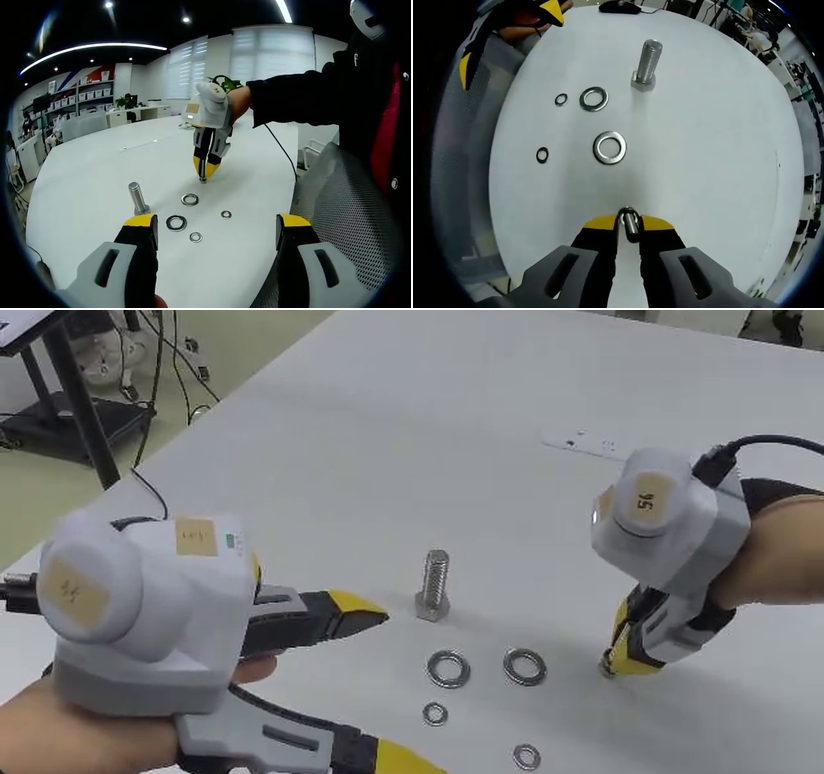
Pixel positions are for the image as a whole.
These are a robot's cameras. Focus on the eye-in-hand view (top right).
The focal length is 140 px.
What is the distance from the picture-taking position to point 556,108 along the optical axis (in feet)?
0.489

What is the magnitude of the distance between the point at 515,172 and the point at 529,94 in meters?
0.114

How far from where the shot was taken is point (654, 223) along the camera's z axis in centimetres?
8.9

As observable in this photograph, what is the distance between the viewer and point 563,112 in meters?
0.149

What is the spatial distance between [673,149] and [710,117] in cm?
8.2

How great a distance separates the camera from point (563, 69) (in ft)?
0.522

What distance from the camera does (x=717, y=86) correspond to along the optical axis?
6.71 inches

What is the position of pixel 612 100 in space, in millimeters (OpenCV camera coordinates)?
(-13, -68, 154)

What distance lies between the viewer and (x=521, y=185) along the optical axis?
0.133 m

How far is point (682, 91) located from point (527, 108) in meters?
0.219

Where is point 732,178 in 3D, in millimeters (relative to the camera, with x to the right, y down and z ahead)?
(156, 31, 148)

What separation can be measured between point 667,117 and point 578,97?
11.3 cm

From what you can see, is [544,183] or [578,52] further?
[578,52]

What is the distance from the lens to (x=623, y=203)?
137 millimetres

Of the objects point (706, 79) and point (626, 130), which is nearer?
point (626, 130)

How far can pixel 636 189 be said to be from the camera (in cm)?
14.0
